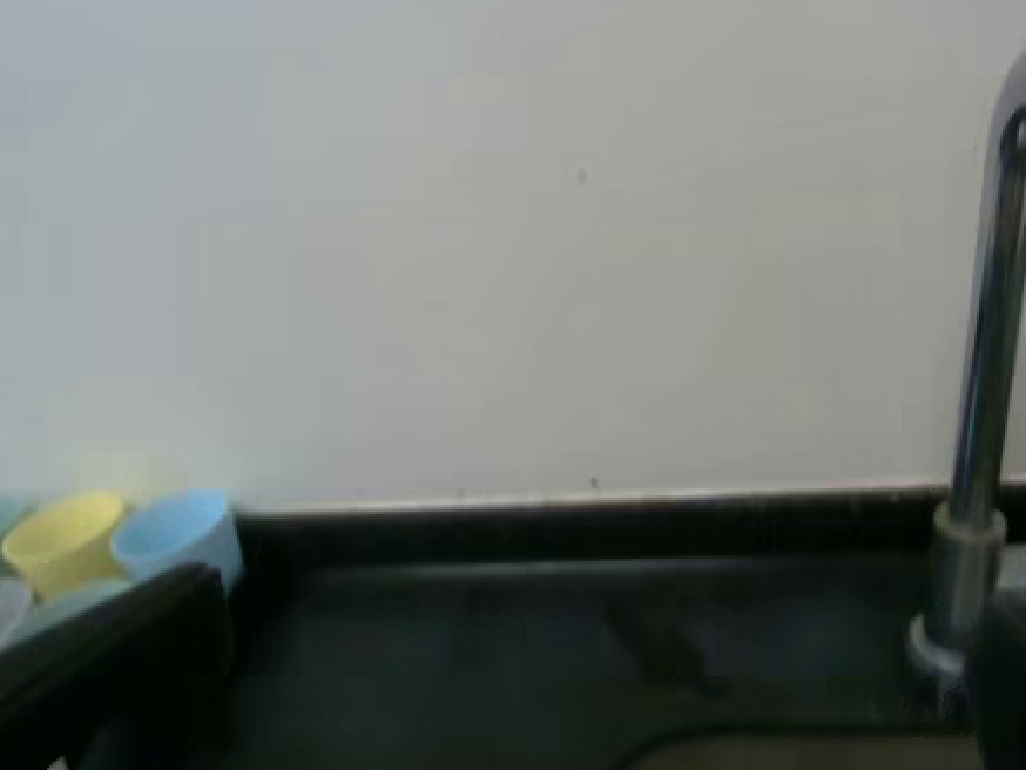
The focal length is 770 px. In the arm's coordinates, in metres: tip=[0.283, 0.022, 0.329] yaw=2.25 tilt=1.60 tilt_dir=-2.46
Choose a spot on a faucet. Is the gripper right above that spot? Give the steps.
Faucet: at (999, 304)
Going straight down, the gripper lands: below the image
Gap right in the image ~ 0.171 m
Gap up in the image ~ 0.269 m
Image right, in the arm's axes = (cos(yaw), sin(yaw)) = (cos(2.25), sin(2.25)) = (-0.628, 0.778)
Image up, in the arm's axes = (-sin(yaw), cos(yaw)) = (-0.778, -0.628)
Move = gap right * image right + gap up * image up = 0.171 * (-0.628, 0.778) + 0.269 * (-0.778, -0.628) = (-0.317, -0.036) m
Target = tip + move = (0.283, 0.022) + (-0.317, -0.036) = (-0.034, -0.014) m
Length of the move = sqrt((-0.317)**2 + (-0.036)**2) = 0.319 m
Lined up (within 0.02 m)? 0.319 >= 0.02, so no
